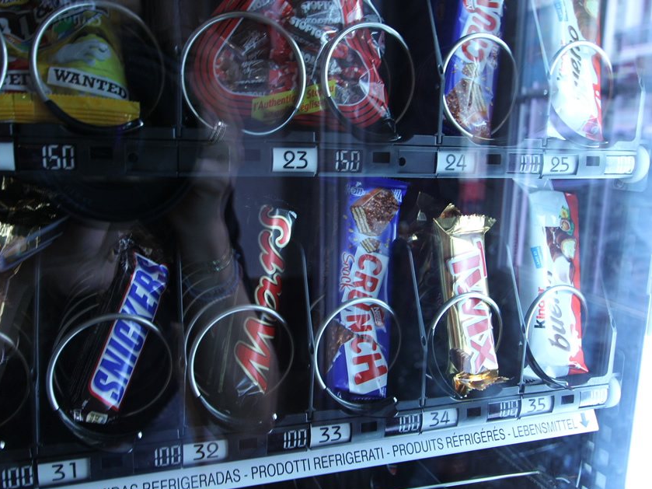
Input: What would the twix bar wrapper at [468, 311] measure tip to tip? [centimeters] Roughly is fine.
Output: ~13 cm
